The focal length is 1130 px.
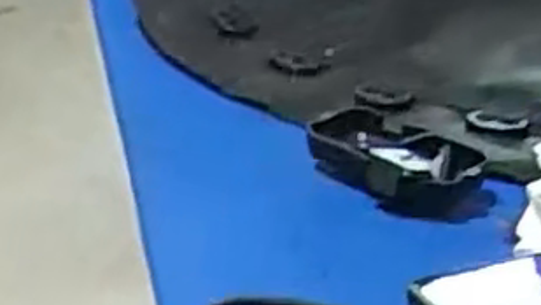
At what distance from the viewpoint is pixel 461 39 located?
2.901 feet

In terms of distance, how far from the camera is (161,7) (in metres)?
0.964

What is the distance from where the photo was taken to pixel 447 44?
882 millimetres

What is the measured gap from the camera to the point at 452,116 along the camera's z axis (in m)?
0.735

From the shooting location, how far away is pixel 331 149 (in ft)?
2.161

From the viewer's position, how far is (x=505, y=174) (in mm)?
666

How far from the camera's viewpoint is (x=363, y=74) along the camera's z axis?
82.1 cm

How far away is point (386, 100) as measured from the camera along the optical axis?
2.510 feet

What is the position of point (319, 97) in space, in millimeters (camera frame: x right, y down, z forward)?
(36, -40, 817)

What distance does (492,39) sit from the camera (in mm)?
889
